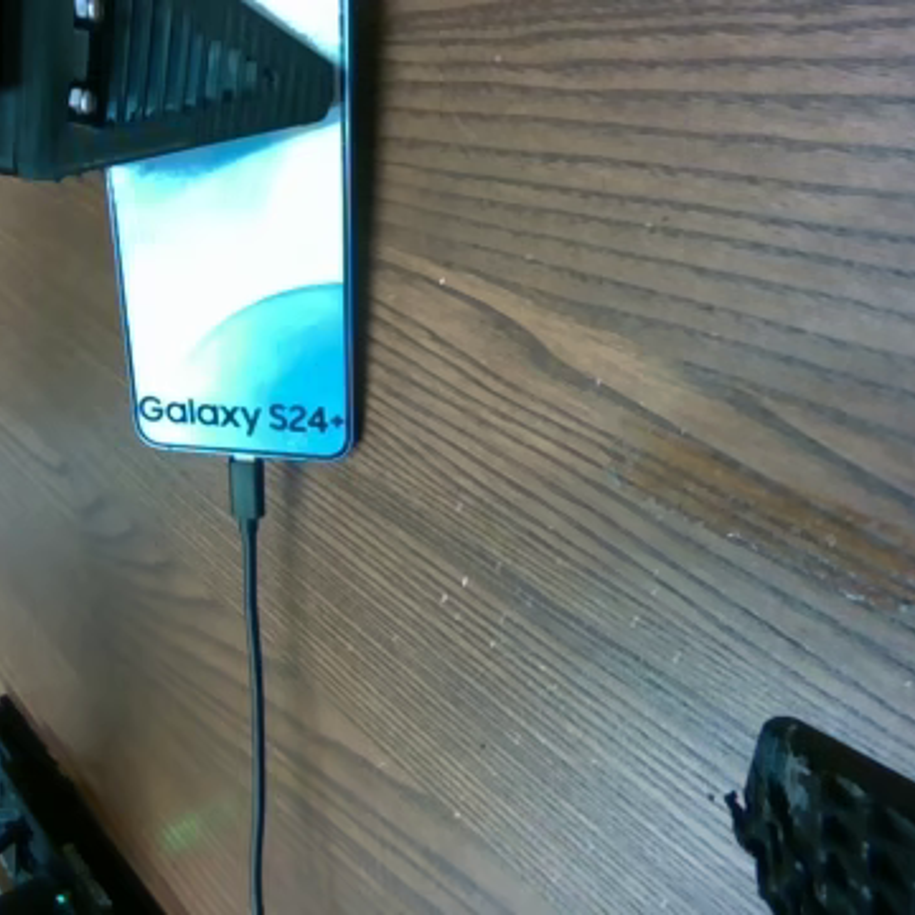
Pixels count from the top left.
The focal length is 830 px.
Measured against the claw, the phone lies left.
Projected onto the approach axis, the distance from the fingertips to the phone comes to 17.9 cm.
